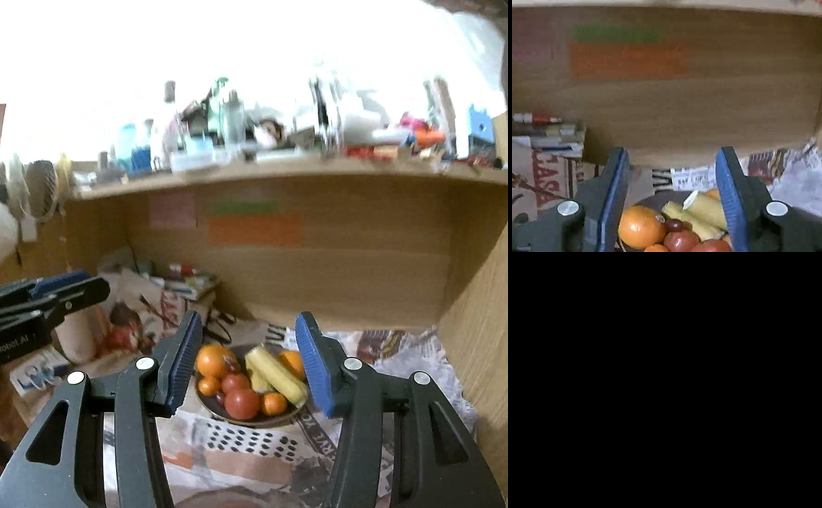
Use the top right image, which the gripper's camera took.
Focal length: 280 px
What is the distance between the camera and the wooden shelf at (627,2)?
23.7 cm
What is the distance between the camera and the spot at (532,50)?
42.8 cm
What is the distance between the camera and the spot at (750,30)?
48.7 cm
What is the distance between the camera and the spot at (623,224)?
35.6 cm
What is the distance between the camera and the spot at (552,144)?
40.4 cm
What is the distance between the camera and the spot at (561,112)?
48.0 cm
